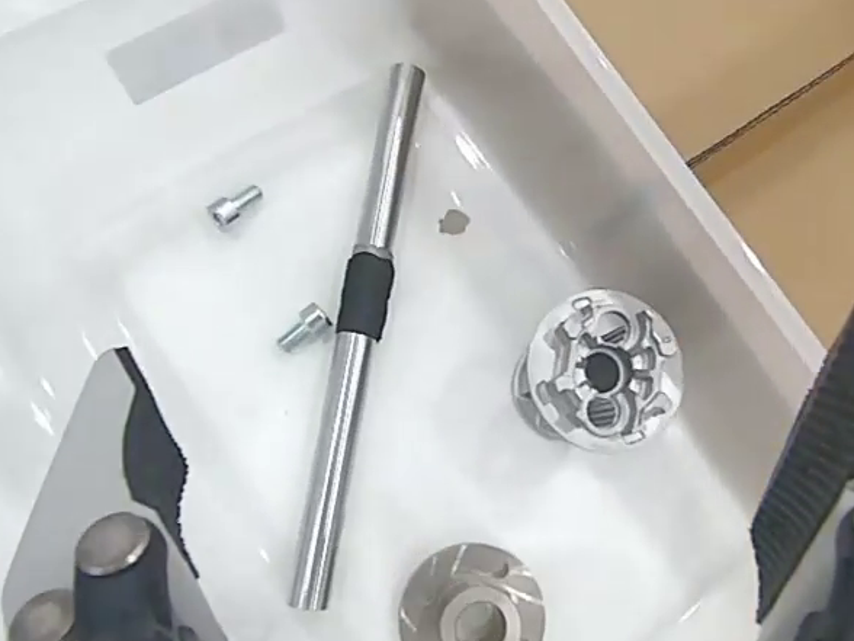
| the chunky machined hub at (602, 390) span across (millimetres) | 58 |
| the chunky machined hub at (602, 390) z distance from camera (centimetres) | 25.0 |
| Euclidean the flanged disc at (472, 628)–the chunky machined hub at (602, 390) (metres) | 0.102 |
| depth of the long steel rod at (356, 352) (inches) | 10.7 |
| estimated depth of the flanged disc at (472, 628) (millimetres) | 260 |
